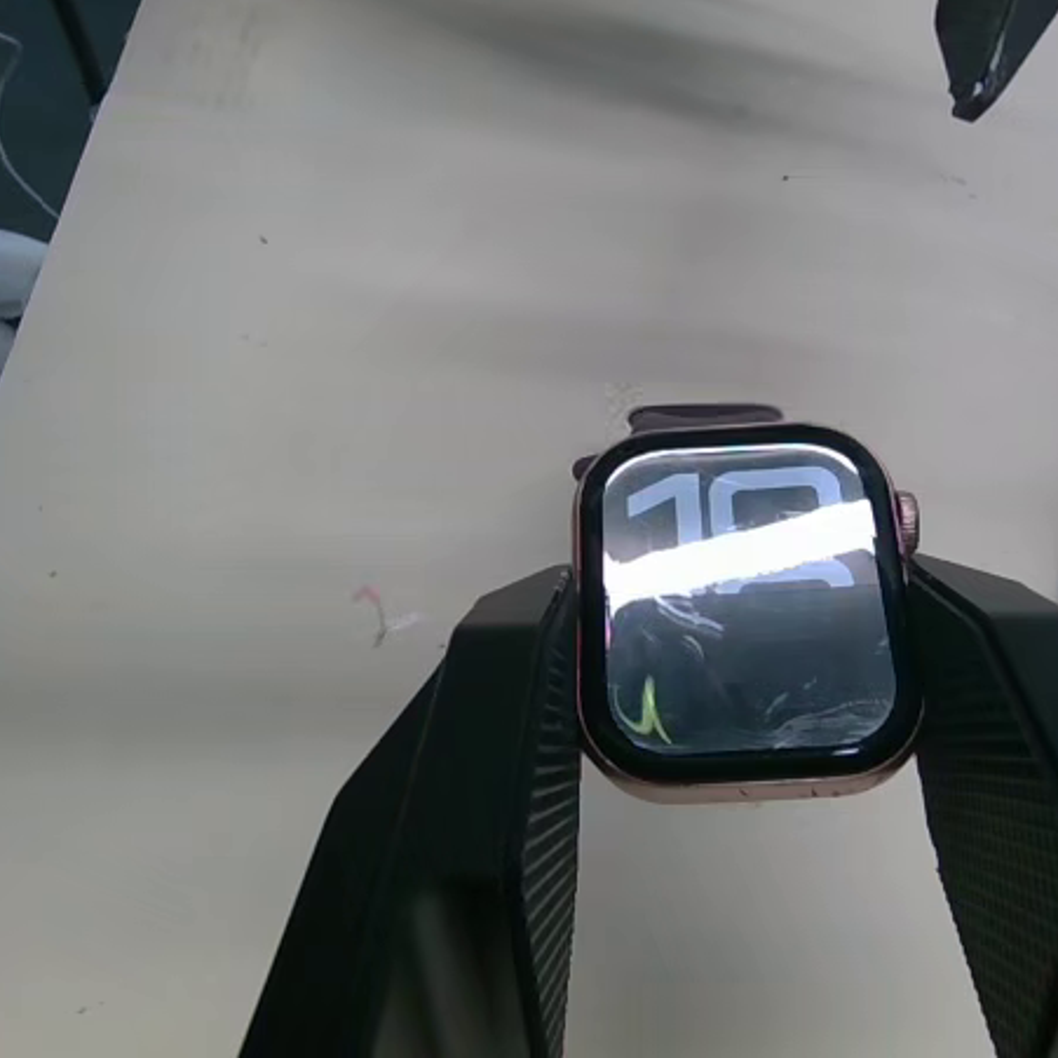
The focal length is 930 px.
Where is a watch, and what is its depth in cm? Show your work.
Pixel: (744, 540)
Edge pixels: (581, 605), (904, 600)
Size in pixels = sqrt((904 - 581)^2 + (605 - 600)^2) = 323 px
True size: about 3.2 cm
Depth = focal length * true size / size in pixels = 930 * 3.2 / 323 = 9.2 cm
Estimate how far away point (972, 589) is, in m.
0.088
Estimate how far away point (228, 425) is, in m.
0.173
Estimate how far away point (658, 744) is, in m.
0.085
